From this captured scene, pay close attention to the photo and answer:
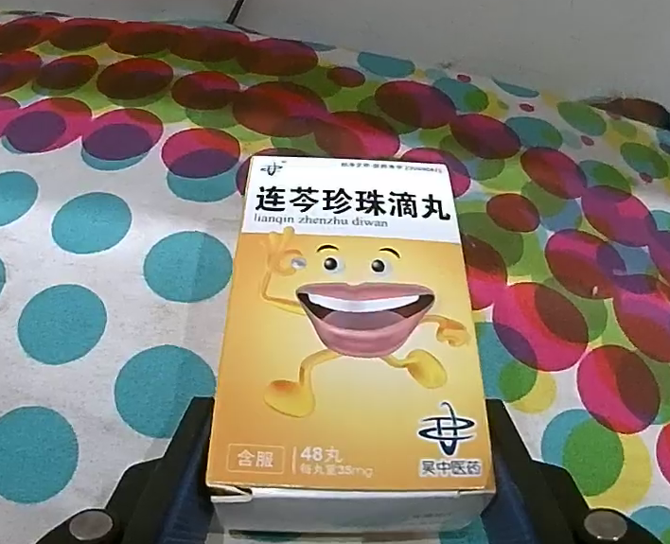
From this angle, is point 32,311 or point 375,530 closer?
point 375,530

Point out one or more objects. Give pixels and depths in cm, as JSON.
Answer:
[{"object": "orange medicine box", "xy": [349, 322], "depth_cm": 11.4}]

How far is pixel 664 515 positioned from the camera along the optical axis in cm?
12.4

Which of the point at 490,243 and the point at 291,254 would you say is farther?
the point at 490,243

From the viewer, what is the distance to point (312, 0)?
231 millimetres

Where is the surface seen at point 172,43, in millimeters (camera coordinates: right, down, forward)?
(-69, -96, 226)

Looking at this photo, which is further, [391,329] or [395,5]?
[395,5]

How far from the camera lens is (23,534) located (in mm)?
104

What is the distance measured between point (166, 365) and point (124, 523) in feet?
0.194

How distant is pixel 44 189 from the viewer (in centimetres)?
16.7

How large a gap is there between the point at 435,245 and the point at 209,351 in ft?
0.198

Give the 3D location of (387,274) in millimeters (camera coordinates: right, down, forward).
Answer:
(11, 1, 122)

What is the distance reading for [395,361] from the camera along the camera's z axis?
11.0 cm

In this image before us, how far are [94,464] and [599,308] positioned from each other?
5.76 inches

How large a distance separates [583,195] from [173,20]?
19.1cm

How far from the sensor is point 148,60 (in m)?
0.216

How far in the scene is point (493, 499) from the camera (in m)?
0.096

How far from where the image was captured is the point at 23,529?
0.105 metres
